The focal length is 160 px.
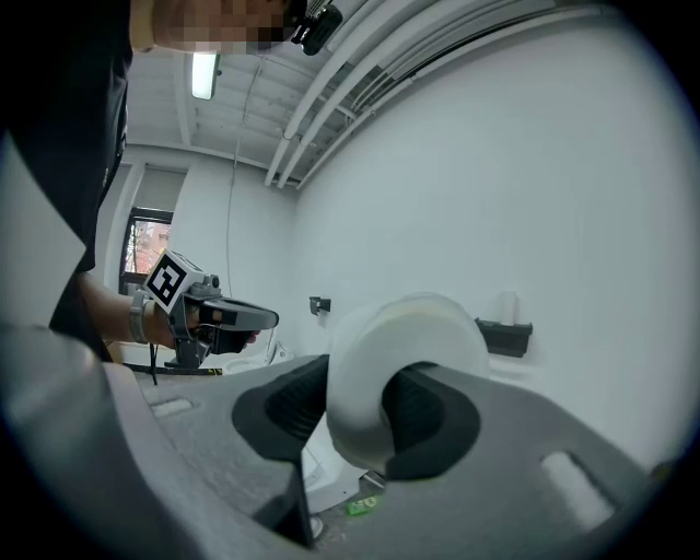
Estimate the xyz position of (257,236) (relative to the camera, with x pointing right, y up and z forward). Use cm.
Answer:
(-120.3, 53.3, 188.3)

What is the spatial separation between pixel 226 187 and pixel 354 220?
183.4cm

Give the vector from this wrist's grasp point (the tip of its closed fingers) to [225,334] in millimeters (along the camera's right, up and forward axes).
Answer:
(-190, -33, 106)

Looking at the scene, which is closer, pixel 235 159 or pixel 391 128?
pixel 391 128

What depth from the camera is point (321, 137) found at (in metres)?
1.559

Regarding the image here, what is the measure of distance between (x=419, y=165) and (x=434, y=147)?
12.2cm

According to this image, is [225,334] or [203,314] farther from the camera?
[225,334]

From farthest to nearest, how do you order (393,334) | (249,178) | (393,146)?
(249,178) → (393,146) → (393,334)

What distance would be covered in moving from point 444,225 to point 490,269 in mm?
249

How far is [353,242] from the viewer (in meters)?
1.070

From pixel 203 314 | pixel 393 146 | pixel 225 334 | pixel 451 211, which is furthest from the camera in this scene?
pixel 393 146

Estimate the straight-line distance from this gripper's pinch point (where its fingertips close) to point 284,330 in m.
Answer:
2.127

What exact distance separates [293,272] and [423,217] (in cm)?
165.7

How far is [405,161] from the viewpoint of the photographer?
0.776m

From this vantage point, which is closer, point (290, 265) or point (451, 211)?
point (451, 211)

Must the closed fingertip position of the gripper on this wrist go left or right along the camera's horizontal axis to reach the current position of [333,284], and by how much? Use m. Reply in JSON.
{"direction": "left", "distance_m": 0.142}

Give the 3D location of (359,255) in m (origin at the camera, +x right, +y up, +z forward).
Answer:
(0.039, 0.146, 1.013)

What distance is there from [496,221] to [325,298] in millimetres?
1158

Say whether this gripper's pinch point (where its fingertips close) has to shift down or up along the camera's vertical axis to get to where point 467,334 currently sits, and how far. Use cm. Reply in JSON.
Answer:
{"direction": "up", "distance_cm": 1.9}

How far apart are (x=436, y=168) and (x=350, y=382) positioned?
2.864ft

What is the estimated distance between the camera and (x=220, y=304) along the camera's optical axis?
18.8 cm

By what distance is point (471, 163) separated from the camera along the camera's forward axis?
499 millimetres

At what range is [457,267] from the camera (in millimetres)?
556

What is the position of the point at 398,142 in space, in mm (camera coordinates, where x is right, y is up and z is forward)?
(277, 828, 817)

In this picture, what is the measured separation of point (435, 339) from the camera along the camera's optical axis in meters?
0.085

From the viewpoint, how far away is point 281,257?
81.12 inches

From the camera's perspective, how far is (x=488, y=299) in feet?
1.509
